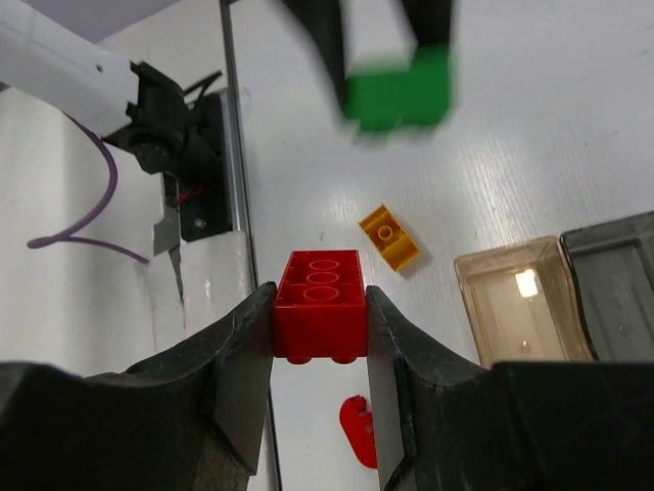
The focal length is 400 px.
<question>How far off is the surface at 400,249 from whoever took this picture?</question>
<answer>38 cm.</answer>
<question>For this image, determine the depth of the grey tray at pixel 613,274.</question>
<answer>34 cm.</answer>
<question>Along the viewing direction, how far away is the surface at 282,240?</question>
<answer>46 cm.</answer>
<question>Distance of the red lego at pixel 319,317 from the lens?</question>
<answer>13 cm.</answer>
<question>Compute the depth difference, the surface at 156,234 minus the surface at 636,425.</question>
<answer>51 cm.</answer>
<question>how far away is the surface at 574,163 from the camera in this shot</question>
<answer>38 cm.</answer>
